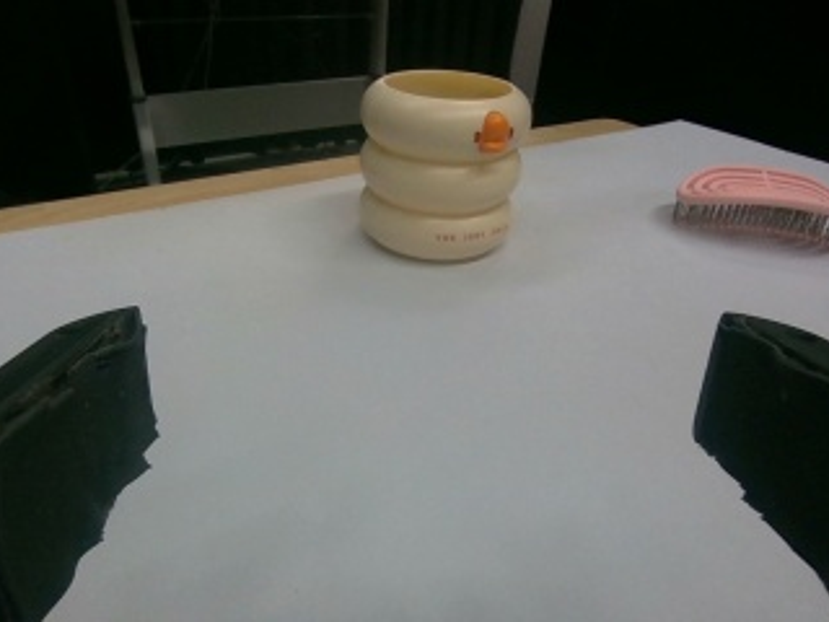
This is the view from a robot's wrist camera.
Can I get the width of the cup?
9.6 centimeters
